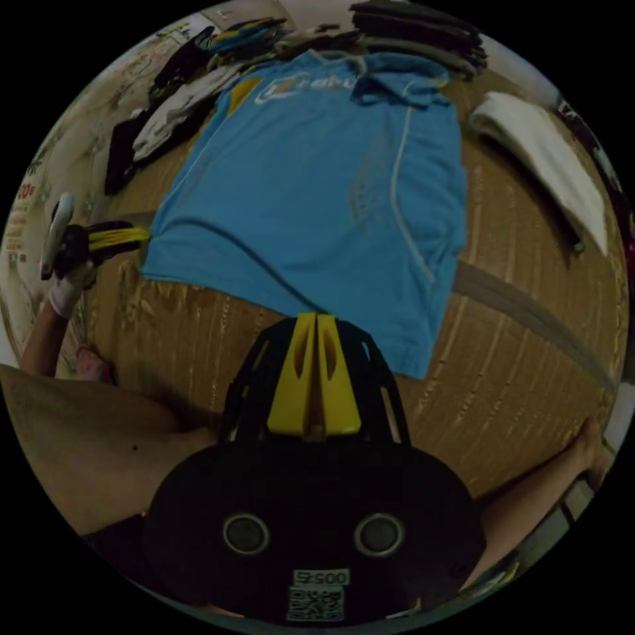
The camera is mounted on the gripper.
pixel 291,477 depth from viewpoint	4.1 cm
